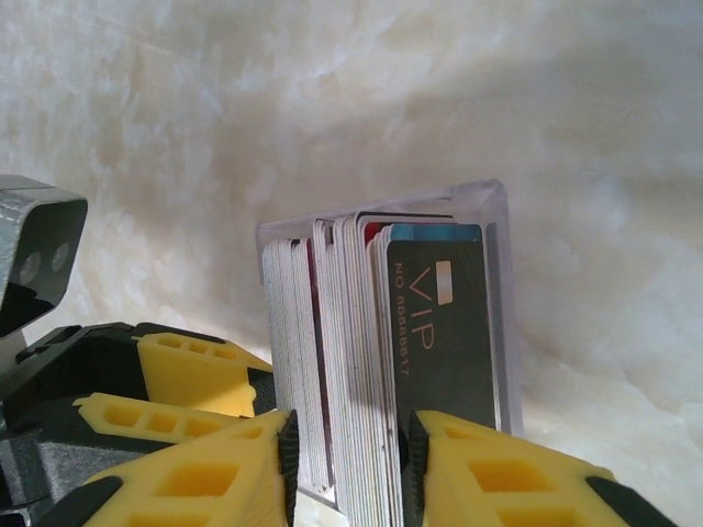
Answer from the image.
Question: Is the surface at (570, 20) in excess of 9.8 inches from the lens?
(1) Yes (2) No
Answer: 2

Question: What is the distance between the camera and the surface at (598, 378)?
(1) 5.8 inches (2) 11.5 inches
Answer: 1

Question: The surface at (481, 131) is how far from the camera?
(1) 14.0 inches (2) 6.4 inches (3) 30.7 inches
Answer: 2

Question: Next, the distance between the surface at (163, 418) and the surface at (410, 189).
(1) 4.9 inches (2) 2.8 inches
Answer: 1

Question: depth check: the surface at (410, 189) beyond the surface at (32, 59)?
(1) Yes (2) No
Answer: 2

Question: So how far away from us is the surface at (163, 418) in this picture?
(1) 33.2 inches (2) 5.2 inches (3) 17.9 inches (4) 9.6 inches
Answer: 2

